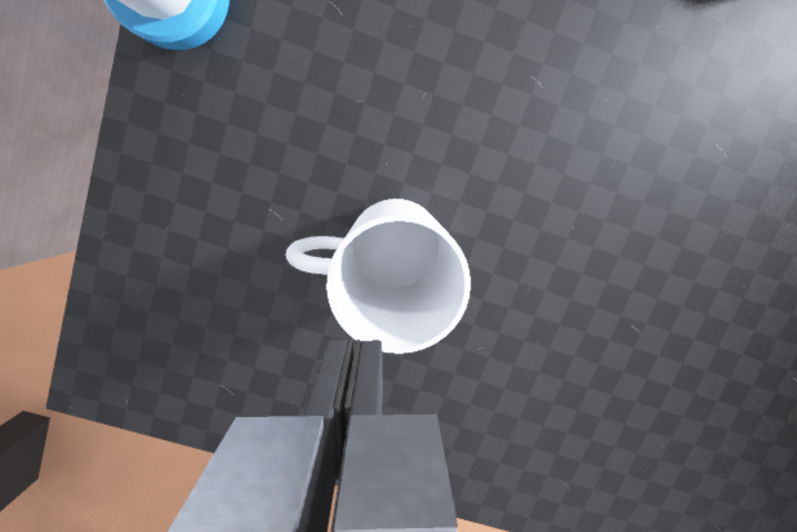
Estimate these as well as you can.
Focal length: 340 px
- Could you tell me the side and height adjustment to line the gripper up with the spot at pixel column 76, row 377? I need it in cm. Just the number. Use signs: + is right and down.
= (-28.7, 14.3)
- Left/right offset of the spot at pixel column 613, row 385 with respect to the end effector? I need it in cm. Just the number. Positive means right.
= 23.0
- Which way is the spot at pixel column 230, row 216 from the gripper, left or right?
= left
- The mug — left of the gripper or not? Return a boolean.
= False
- how far ahead along the gripper direction is the mug
I need it in cm. Just the number.
= 20.5
